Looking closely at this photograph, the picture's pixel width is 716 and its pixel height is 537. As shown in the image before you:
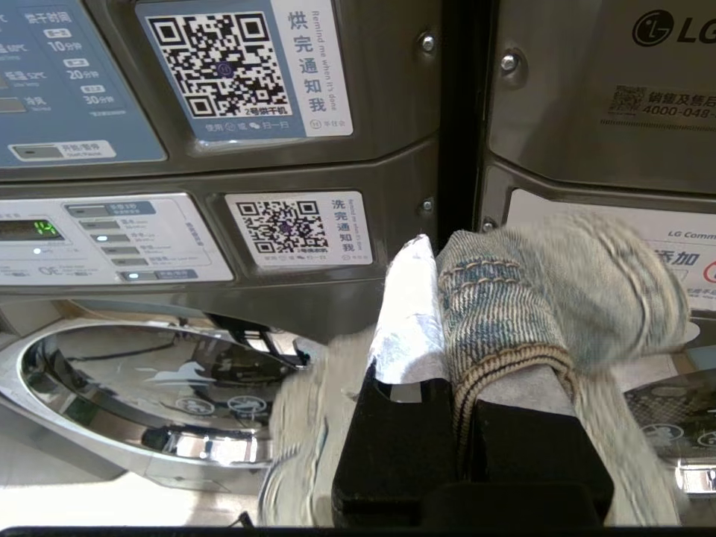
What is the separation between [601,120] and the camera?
0.812 feet

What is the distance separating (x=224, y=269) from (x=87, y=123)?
0.502 feet

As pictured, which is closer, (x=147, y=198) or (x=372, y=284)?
(x=147, y=198)

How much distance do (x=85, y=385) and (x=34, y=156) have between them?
46.0cm

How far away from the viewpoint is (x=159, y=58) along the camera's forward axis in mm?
265

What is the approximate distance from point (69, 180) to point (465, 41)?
27.2 centimetres

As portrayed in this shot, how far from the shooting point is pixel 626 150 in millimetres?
258

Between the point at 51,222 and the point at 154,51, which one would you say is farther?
the point at 51,222

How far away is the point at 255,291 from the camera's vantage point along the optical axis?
0.445m

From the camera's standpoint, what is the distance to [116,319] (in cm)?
52.6

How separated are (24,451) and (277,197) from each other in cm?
97.9

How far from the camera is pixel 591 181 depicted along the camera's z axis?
0.281m

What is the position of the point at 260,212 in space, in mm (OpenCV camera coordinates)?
(-71, -41, 364)

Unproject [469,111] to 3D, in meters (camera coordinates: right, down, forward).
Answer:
(0.072, -0.103, 0.311)

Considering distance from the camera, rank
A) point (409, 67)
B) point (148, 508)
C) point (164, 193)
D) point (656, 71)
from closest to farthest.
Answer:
point (656, 71) < point (409, 67) < point (164, 193) < point (148, 508)

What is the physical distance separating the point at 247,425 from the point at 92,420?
0.746 ft

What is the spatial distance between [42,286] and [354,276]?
277mm

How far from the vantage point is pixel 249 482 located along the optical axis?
1.031 metres

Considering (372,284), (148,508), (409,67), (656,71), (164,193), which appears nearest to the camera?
(656,71)

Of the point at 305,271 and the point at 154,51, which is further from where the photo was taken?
the point at 305,271

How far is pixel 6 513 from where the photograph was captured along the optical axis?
121.1 centimetres

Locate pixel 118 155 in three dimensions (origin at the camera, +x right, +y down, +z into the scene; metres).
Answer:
(-0.150, -0.071, 0.317)

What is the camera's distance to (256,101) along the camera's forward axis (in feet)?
0.934
